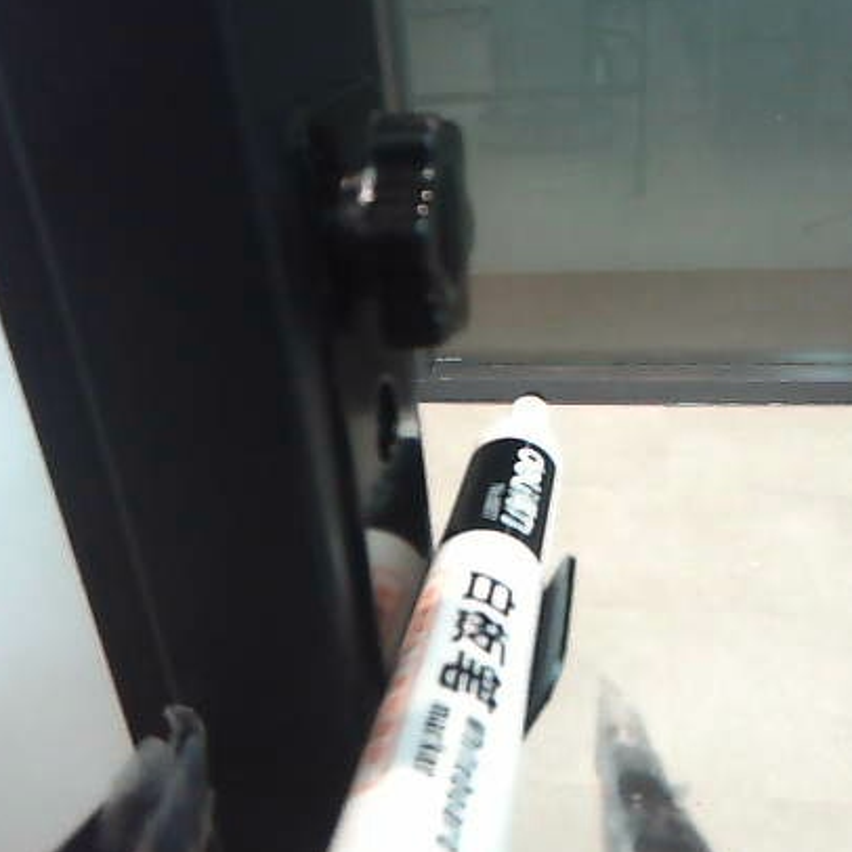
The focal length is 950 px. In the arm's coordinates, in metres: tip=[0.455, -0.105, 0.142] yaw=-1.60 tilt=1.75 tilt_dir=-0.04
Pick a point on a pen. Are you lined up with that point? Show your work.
Pen: pixel (475, 680)
Going straight down, the gripper lands at: (401, 746)
Gap right in the picture ~ 0.008 m
Gap up in the picture ~ 0.004 m
Picture right, in the arm's axes = (cos(yaw), sin(yaw)) = (cos(-1.60), sin(-1.60)) = (-0.029, -1.000)
Picture up, in the arm's axes = (-sin(yaw), cos(yaw)) = (1.000, -0.029)
Move = gap right * picture right + gap up * picture up = 0.008 * (-0.029, -1.000) + 0.004 * (1.000, -0.029) = (0.004, -0.008) m
Target = tip + move = (0.455, -0.105) + (0.004, -0.008) = (0.459, -0.113) m
Distance to move = sqrt(0.004**2 + (-0.008)**2) = 0.009 m
Lined up (within 0.02 m)? 0.009 < 0.02, so yes
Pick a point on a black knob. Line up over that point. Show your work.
Black knob: pixel (406, 221)
Going straight down, the gripper lands at: (401, 746)
Gap right in the picture ~ 0.004 m
Gap up in the picture ~ 0.007 m
Picture right, in the arm's axes = (cos(yaw), sin(yaw)) = (cos(-1.60), sin(-1.60)) = (-0.029, -1.000)
Picture up, in the arm's axes = (-sin(yaw), cos(yaw)) = (1.000, -0.029)
Move = gap right * picture right + gap up * picture up = 0.004 * (-0.029, -1.000) + 0.007 * (1.000, -0.029) = (0.007, -0.004) m
Target = tip + move = (0.455, -0.105) + (0.007, -0.004) = (0.462, -0.109) m
Distance to move = sqrt(0.007**2 + (-0.004)**2) = 0.008 m
Lined up before the move (within 0.02 m)? 0.008 < 0.02, so yes
